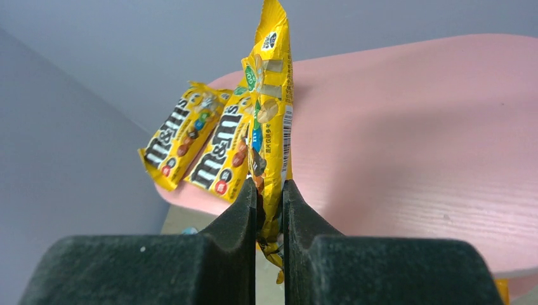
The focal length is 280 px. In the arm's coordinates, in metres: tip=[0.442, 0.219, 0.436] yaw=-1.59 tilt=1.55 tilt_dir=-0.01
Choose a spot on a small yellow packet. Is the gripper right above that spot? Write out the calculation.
Small yellow packet: at (268, 68)
Spot straight below the gripper: (271, 185)
Offset right in the picture ≈ 0.027 m
Offset up in the picture ≈ 0.026 m
Picture right, in the arm's axes = (cos(yaw), sin(yaw)) = (cos(-1.59), sin(-1.59)) = (-0.019, -1.000)
Picture up, in the arm's axes = (-sin(yaw), cos(yaw)) = (1.000, -0.019)
Move = offset right · picture right + offset up · picture up = 0.027 · (-0.019, -1.000) + 0.026 · (1.000, -0.019) = (0.025, -0.027) m
Target = tip + move = (0.442, 0.219) + (0.025, -0.027) = (0.467, 0.192) m
Distance to move = √(0.025² + (-0.027)²) = 0.037 m
Lined up (within 0.02 m)? 0.037 ≥ 0.02, so no
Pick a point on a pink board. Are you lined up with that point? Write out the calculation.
Pink board: at (415, 133)
Spot straight below the gripper: (271, 185)
Offset right in the picture ≈ 0.081 m
Offset up in the picture ≈ 0.048 m
Picture right, in the arm's axes = (cos(yaw), sin(yaw)) = (cos(-1.59), sin(-1.59)) = (-0.019, -1.000)
Picture up, in the arm's axes = (-sin(yaw), cos(yaw)) = (1.000, -0.019)
Move = offset right · picture right + offset up · picture up = 0.081 · (-0.019, -1.000) + 0.048 · (1.000, -0.019) = (0.046, -0.082) m
Target = tip + move = (0.442, 0.219) + (0.046, -0.082) = (0.488, 0.137) m
Distance to move = √(0.046² + (-0.082)²) = 0.094 m
Lined up (within 0.02 m)? 0.094 ≥ 0.02, so no
